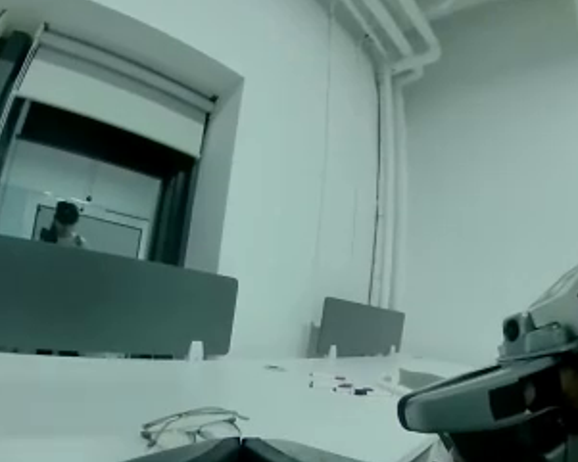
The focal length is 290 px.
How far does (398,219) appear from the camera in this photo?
1867mm

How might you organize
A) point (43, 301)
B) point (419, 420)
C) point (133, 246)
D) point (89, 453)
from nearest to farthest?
point (419, 420)
point (89, 453)
point (43, 301)
point (133, 246)

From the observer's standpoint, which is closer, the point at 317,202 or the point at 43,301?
the point at 43,301

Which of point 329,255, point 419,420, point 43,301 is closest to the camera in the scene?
point 419,420

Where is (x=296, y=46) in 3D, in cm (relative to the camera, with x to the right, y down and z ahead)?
(6.3, -96.7, 147.1)

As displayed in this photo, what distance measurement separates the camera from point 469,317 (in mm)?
1518

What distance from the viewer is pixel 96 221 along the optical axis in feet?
3.646

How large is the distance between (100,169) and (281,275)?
3.077 feet

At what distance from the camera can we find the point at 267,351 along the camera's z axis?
1.045 metres

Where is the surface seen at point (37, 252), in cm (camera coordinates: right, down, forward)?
(-54.2, 1.9, 49.3)

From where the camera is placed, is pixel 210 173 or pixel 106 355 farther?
pixel 210 173

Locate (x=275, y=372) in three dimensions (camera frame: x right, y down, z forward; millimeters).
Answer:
(-30, 405, 763)

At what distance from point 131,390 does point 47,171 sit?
1084mm

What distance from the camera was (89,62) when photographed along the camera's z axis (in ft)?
2.891

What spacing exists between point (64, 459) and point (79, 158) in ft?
4.216

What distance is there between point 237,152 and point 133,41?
0.564 metres

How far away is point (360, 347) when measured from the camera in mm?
1316

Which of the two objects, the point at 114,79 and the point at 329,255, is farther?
the point at 329,255

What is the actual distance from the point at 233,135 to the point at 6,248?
82.4cm

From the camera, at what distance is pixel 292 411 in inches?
18.30

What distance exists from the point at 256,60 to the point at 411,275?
4.842 ft

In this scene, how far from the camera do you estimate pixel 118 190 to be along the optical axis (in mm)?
1208

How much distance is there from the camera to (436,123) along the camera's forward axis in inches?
78.73
